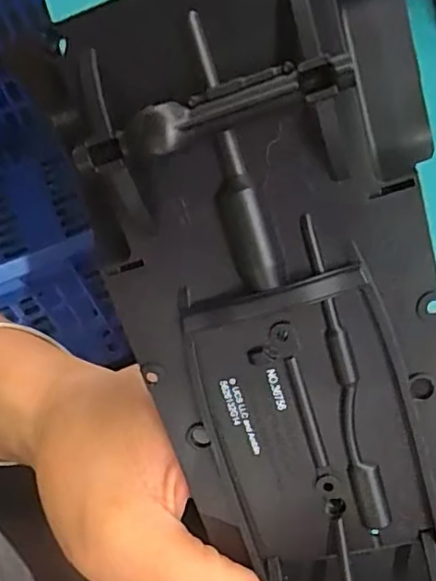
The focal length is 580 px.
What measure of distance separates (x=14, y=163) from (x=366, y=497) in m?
1.26

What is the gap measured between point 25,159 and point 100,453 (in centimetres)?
120.9

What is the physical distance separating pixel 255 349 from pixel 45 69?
44.40 inches

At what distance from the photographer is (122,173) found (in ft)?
0.38

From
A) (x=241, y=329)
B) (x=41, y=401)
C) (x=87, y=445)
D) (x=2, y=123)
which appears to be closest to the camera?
(x=241, y=329)

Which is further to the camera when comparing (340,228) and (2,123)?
(2,123)

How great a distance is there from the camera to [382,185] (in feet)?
0.38

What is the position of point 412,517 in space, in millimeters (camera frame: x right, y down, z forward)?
(47, 55, 131)

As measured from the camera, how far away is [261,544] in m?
0.14

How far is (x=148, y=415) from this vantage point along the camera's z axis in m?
0.15

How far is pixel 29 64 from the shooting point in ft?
3.73

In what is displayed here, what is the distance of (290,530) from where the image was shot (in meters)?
0.14

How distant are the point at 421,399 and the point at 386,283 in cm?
2.8

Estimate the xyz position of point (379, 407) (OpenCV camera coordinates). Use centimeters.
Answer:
(3.7, 2.7, 12.7)

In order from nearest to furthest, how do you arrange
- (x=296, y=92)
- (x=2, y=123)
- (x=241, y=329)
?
1. (x=296, y=92)
2. (x=241, y=329)
3. (x=2, y=123)

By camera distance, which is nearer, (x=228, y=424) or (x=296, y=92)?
(x=296, y=92)

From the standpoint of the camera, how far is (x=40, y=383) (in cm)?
20.4

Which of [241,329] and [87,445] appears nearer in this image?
[241,329]

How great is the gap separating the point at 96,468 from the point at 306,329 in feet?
0.23

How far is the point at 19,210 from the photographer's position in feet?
4.26

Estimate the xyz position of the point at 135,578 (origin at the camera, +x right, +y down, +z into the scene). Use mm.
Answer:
(-20, 71, 135)

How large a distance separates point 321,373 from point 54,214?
1229 mm

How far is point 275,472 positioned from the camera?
13.5 centimetres
